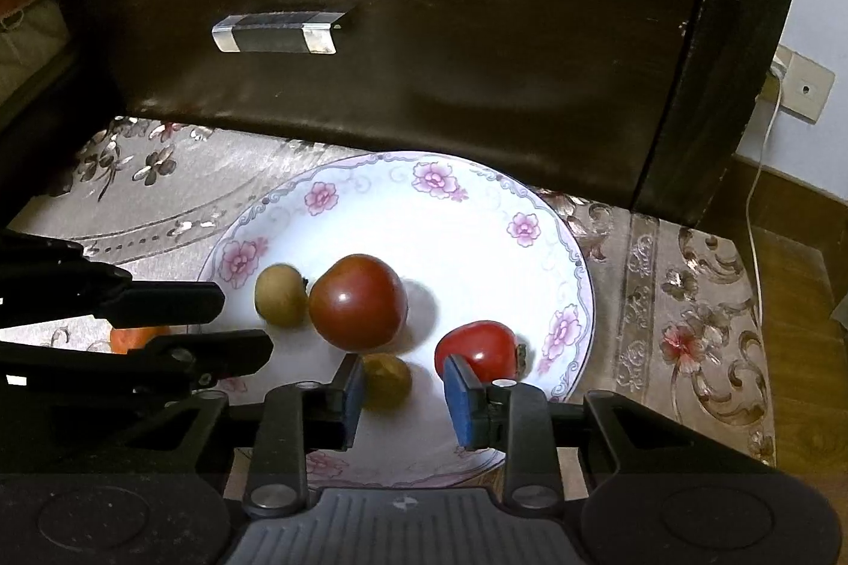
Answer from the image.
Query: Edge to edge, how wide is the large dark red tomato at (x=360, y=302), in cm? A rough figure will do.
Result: About 4 cm, judging by the image.
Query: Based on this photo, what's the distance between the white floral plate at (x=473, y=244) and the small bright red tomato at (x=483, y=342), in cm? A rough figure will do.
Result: Close to 8 cm.
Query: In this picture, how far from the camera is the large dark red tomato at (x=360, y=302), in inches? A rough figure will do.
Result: 7 in from the camera.
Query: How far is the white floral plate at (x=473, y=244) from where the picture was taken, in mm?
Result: About 231 mm from the camera.
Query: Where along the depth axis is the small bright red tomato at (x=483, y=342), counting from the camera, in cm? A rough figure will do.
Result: The depth is 16 cm.
